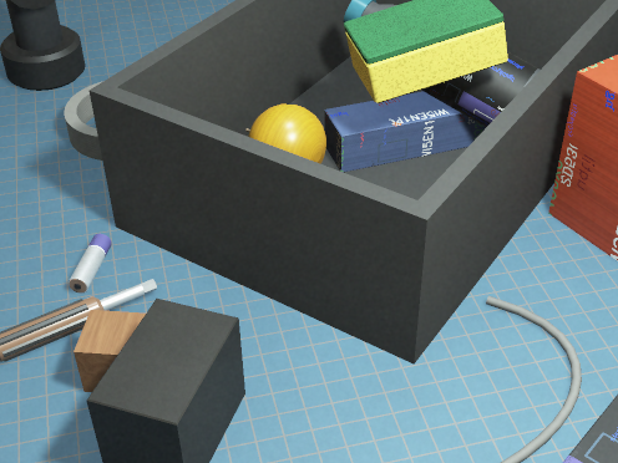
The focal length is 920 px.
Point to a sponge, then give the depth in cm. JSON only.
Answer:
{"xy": [426, 41], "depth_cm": 65.2}

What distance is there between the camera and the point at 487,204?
605 millimetres

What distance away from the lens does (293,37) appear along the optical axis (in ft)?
2.63

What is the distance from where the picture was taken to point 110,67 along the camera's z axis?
2.936 feet

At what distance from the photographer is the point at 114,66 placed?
2.942 ft

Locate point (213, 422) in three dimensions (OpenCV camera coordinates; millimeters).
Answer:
(-55, 110, 526)

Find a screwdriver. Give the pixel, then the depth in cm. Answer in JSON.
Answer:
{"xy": [57, 322], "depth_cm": 60.3}

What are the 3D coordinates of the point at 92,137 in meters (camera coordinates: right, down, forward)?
(-0.178, -0.077, 0.761)

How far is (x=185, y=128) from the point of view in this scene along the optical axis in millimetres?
593

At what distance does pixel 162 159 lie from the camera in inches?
24.60

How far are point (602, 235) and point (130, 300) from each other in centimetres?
34.3

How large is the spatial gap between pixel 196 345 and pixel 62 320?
13.4 centimetres

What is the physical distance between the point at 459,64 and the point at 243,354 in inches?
10.31

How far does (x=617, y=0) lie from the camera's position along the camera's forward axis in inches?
28.63

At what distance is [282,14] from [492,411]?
38.6cm

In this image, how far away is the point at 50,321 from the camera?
23.67 inches
